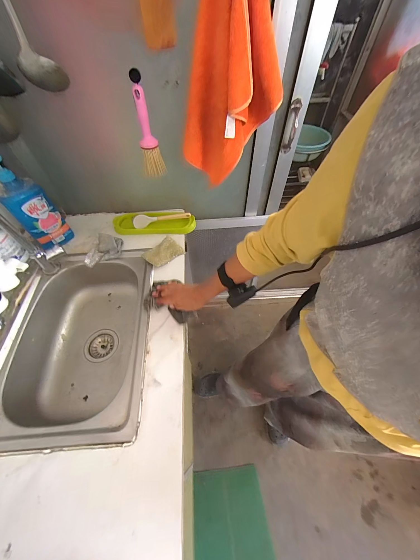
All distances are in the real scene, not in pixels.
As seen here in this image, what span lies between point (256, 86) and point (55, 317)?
932 millimetres

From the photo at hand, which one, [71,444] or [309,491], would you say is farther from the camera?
[309,491]

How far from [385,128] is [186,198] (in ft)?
2.536

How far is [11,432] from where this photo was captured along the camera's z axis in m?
0.471

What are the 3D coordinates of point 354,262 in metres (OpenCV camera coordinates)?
(0.133, -0.016, 0.205)

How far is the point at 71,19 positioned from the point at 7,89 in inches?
9.27

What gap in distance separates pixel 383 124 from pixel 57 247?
78.2 centimetres

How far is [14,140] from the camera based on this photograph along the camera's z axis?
2.088 ft

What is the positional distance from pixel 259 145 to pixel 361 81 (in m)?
1.686

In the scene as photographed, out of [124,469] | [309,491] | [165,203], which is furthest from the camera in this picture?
[309,491]

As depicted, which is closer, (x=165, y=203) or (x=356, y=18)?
(x=165, y=203)

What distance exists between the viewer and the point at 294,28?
0.506m

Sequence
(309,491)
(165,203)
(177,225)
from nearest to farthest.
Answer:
(177,225) < (165,203) < (309,491)

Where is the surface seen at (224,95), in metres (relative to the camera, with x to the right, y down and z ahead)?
(0.034, -0.442, 0.533)

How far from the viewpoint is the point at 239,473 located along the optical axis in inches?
39.60

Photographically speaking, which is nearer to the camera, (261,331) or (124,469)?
(124,469)

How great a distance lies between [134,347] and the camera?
0.577 m

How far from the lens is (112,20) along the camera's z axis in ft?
1.532

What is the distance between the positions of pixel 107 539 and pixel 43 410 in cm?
36.5

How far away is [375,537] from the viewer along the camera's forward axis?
35.37 inches

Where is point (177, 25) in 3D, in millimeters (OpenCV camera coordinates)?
(-85, -663, 578)

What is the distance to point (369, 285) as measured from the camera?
7.65 inches

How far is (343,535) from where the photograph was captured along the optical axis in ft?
2.982
